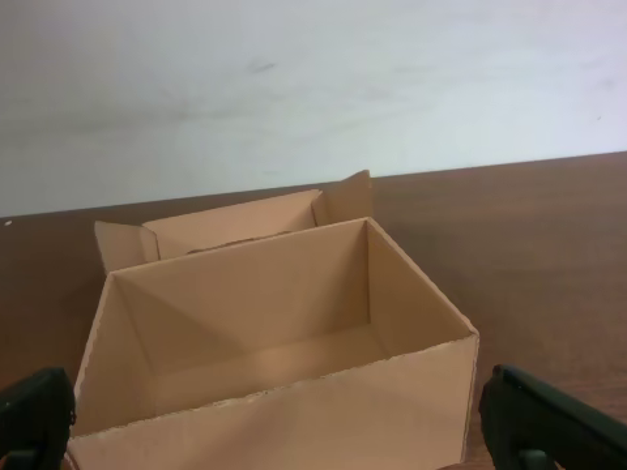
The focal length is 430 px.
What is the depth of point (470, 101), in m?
0.563
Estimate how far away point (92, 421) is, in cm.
20.2
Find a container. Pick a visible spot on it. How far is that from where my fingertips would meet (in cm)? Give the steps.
Where the fingertips would meet: at (281, 386), depth ≈ 9.5 cm
Container: at (257, 325), depth ≈ 33.5 cm
Ahead = object depth − fingertip depth = 33.5 − 9.5 = 24.0 cm
Right of the fingertips ≈ -2.1 cm
Down from the fingertips ≈ 3.7 cm
Distance = √(ahead² + right² + down²) = √(24.0² + (-2.1)² + 3.7²) = 24.4 cm
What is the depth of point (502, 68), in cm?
54.1
